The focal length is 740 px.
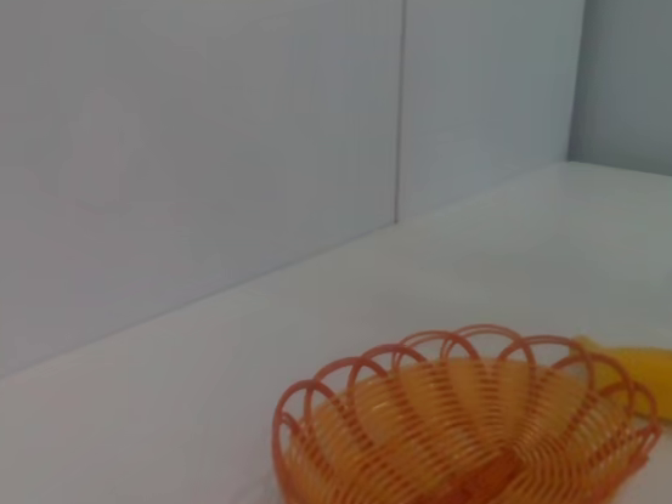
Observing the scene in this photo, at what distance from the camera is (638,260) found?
609 mm

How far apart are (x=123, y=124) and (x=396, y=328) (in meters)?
0.214

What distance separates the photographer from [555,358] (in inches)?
17.62

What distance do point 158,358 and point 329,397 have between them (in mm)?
163

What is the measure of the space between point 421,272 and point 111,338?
0.239m

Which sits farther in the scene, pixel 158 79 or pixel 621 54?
pixel 621 54

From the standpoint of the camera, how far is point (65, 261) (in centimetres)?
43.7

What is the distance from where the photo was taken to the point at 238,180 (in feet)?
1.723

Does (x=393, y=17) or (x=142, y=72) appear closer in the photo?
(x=142, y=72)

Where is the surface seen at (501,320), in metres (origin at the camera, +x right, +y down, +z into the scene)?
(0.111, 0.046, 0.501)

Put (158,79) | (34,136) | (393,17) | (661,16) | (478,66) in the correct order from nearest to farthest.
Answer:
(34,136)
(158,79)
(393,17)
(478,66)
(661,16)

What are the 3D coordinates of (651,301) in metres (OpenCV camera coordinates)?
(0.224, 0.035, 0.532)

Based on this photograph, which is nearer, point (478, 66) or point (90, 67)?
point (90, 67)

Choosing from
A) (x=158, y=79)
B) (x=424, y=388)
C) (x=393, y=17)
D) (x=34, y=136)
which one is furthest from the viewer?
(x=393, y=17)

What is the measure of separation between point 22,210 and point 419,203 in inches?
15.64

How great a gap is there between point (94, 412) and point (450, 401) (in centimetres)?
18.7

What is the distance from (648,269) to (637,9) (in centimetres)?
40.7

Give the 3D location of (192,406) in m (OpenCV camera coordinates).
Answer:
(-0.077, 0.083, 0.399)

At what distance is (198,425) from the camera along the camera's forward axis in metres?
0.382

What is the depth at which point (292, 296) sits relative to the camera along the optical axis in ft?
1.759

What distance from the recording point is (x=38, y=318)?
434mm

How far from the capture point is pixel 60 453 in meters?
0.360

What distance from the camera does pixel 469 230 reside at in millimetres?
682
